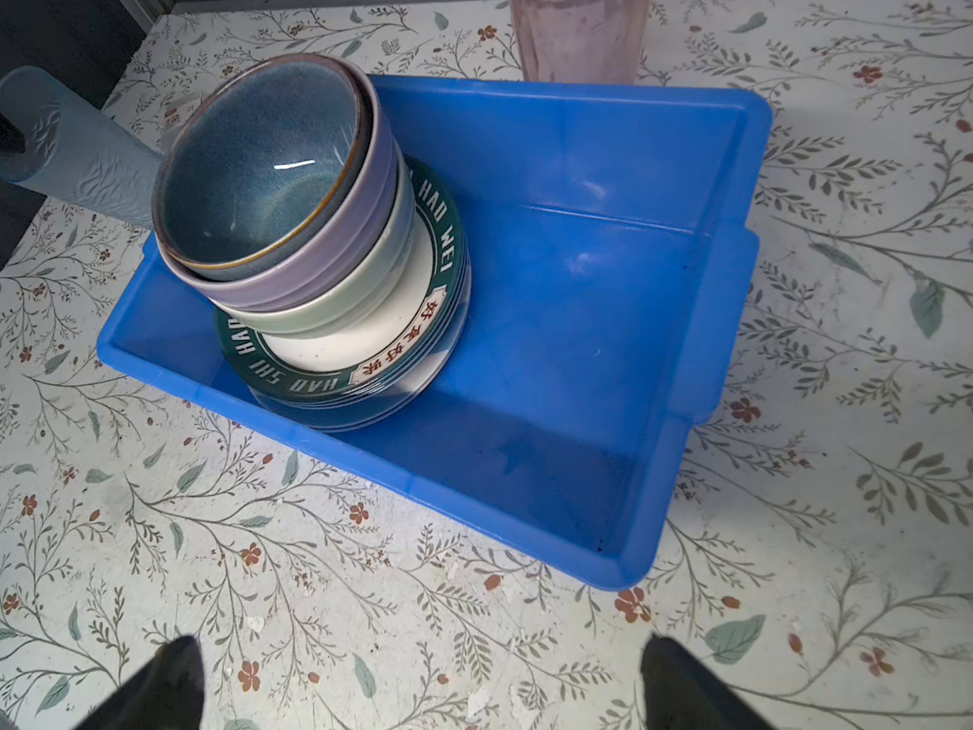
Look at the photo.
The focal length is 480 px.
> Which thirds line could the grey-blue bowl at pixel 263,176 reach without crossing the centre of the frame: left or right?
Left.
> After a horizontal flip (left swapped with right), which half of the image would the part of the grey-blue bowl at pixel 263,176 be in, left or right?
Right.
